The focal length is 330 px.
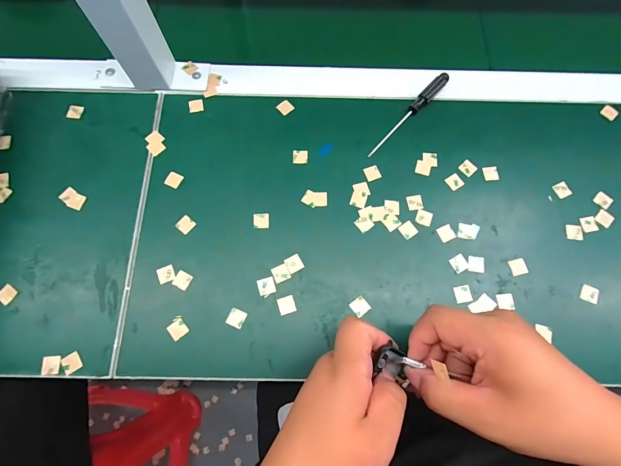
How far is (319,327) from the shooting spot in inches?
11.96

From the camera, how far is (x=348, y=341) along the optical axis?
0.238 m

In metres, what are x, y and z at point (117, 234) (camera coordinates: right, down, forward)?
(-0.191, 0.002, 0.325)

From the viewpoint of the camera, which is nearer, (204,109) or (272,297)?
(272,297)

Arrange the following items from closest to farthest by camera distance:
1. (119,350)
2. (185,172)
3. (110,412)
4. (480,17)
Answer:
(119,350), (185,172), (480,17), (110,412)

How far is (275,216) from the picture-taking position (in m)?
0.334

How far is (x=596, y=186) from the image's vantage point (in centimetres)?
34.7

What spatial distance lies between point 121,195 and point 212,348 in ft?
0.594

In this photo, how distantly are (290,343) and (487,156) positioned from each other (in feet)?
0.928

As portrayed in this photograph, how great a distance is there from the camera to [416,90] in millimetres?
369

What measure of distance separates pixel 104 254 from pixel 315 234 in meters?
0.206

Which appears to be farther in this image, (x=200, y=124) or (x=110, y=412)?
(x=110, y=412)

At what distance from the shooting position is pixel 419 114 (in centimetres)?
36.4

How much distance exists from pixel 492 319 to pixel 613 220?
23.6 cm

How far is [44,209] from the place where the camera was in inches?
13.16

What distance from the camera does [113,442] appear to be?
0.641 meters

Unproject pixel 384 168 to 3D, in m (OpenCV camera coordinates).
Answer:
(0.079, -0.069, 0.350)

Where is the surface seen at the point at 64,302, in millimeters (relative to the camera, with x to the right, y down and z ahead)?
(-229, 65, 306)

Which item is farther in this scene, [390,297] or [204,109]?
[204,109]

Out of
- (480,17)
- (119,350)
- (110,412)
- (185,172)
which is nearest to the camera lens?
(119,350)

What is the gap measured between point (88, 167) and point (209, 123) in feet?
0.440

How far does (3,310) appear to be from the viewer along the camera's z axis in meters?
0.306

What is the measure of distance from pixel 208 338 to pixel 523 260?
31.2cm
